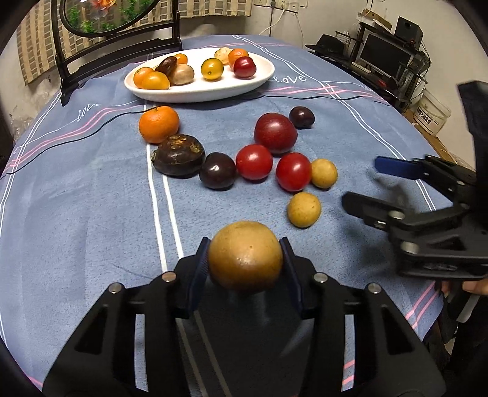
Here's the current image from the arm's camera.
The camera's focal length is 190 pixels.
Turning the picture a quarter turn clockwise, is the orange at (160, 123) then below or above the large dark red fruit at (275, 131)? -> Above.
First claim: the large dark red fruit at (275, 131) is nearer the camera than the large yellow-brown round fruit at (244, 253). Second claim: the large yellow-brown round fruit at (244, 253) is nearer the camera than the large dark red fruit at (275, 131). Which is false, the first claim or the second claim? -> The first claim.
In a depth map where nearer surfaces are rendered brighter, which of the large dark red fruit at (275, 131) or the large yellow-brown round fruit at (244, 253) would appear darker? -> The large dark red fruit.
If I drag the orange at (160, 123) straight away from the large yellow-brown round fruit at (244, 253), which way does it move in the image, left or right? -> Left.
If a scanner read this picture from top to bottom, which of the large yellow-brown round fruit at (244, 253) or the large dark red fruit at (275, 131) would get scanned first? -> The large dark red fruit.
